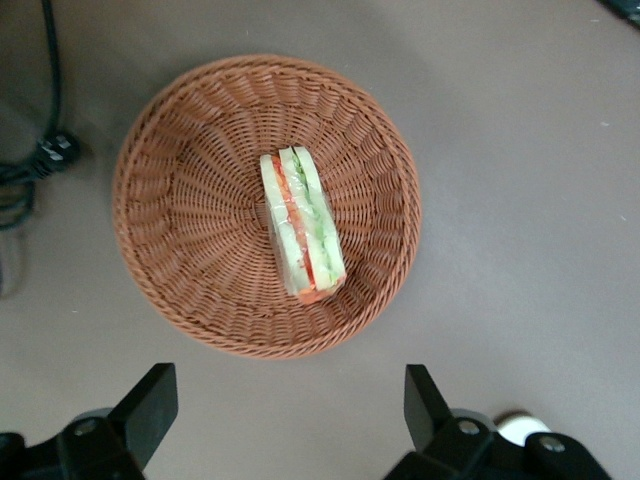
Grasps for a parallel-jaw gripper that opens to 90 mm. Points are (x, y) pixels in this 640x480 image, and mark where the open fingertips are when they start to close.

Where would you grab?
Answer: [[265, 262], [358, 249]]

